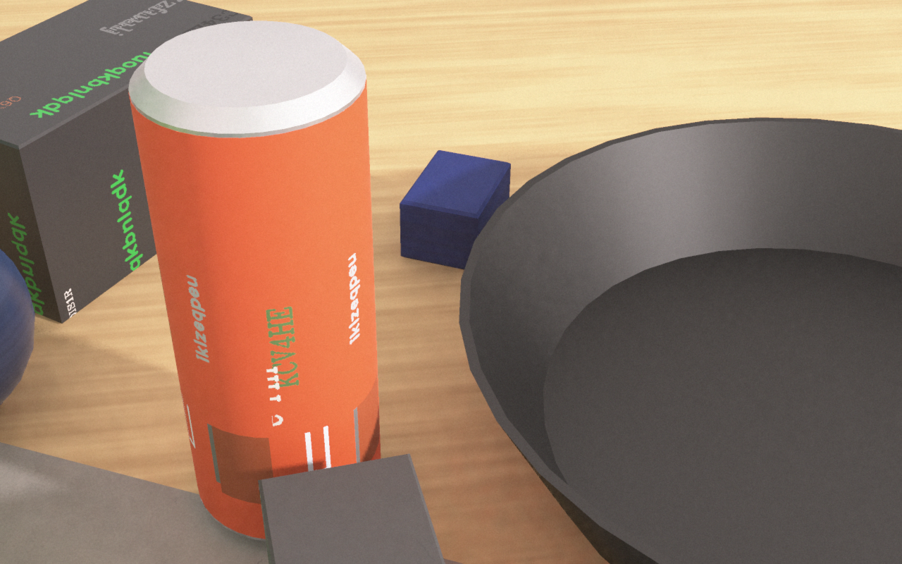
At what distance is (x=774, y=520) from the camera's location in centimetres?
31.6

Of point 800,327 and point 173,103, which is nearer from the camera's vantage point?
point 173,103

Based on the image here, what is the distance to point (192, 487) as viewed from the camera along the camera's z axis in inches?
13.00

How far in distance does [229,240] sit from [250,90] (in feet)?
0.110

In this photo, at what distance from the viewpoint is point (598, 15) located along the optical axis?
24.22 inches

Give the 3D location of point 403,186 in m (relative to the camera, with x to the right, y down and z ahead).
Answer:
(-0.020, -0.040, 0.468)

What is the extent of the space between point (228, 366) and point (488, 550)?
9.3 cm

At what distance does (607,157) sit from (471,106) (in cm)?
13.6

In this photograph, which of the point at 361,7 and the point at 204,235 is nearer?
the point at 204,235

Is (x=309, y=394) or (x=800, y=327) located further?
(x=800, y=327)

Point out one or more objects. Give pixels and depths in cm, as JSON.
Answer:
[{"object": "block", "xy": [451, 206], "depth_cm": 40.8}]

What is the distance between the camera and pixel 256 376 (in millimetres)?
273

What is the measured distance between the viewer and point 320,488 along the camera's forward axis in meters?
0.269

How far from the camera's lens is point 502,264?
360 mm

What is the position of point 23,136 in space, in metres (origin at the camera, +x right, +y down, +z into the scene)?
(-0.135, -0.046, 0.355)

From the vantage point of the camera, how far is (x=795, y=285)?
40.7 centimetres

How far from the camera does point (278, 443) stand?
286 millimetres

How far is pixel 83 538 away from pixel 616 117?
12.20 inches
